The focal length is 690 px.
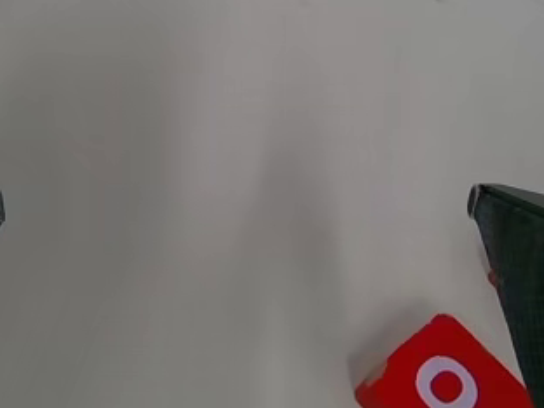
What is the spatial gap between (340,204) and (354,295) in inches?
1.11

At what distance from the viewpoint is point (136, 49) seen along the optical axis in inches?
8.36

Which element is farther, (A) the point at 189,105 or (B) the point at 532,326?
(A) the point at 189,105

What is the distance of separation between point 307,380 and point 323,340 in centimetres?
1.1

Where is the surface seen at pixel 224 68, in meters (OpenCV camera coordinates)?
(-0.015, -0.043, 0.217)

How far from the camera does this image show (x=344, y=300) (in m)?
0.18

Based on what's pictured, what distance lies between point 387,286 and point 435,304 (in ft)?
0.04

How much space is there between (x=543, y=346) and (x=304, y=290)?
3.70 inches

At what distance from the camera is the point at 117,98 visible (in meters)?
0.20

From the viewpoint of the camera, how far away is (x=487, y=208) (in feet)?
0.34

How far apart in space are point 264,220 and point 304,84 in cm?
5.5

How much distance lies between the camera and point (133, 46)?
213 millimetres

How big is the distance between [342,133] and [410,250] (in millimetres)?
43

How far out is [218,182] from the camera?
19.2 centimetres

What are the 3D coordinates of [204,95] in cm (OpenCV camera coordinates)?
(-2.1, -3.3, 20.8)

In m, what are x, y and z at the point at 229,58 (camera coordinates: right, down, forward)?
(-0.014, -0.047, 0.220)

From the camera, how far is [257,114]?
8.25 inches

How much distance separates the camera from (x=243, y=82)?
0.21 meters

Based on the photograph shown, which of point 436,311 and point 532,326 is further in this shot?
point 436,311

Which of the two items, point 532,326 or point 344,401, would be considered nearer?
point 532,326

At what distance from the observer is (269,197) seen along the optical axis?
0.634 feet
